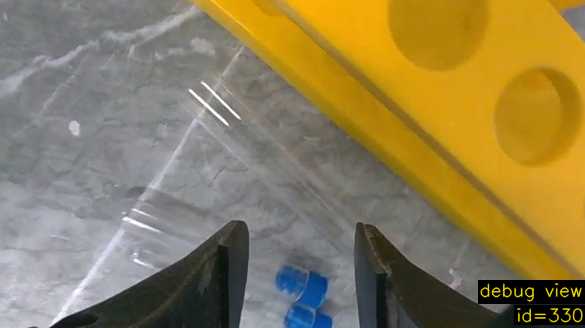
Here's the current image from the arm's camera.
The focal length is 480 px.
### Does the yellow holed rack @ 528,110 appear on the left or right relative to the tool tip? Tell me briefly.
Right, as far as I can tell.

